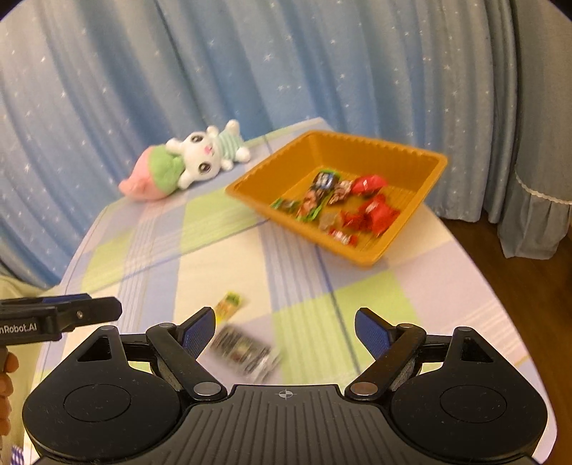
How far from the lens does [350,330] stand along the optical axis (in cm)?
26.3

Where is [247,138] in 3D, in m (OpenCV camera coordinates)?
(-0.127, -0.364, 0.842)

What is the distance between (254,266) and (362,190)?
0.185 metres

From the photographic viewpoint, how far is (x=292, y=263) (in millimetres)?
355

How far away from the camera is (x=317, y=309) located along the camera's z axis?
294 mm

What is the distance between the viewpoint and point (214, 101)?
692 mm

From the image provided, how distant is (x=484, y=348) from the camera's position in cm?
6.5

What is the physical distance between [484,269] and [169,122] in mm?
1386

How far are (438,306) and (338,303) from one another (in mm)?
112

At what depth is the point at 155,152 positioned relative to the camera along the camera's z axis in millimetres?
567

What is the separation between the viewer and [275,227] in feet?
1.367

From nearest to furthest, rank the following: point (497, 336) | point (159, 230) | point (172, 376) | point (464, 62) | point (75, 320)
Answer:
point (172, 376) < point (75, 320) < point (497, 336) < point (159, 230) < point (464, 62)

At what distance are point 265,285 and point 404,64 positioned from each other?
0.783 metres

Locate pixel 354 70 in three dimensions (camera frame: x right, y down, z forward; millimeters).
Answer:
(226, -580, 718)

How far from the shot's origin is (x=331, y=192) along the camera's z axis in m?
0.416

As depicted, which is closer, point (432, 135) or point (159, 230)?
point (159, 230)

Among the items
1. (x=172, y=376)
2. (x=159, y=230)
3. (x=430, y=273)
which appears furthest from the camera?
(x=159, y=230)

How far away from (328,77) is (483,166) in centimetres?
80.7

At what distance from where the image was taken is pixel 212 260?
0.407m

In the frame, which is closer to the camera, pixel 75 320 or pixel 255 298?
pixel 75 320

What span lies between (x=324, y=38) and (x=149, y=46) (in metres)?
0.518

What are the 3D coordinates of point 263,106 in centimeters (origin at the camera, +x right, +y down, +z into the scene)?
(-6.8, -44.0, 75.1)

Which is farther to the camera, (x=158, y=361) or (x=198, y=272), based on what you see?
(x=198, y=272)
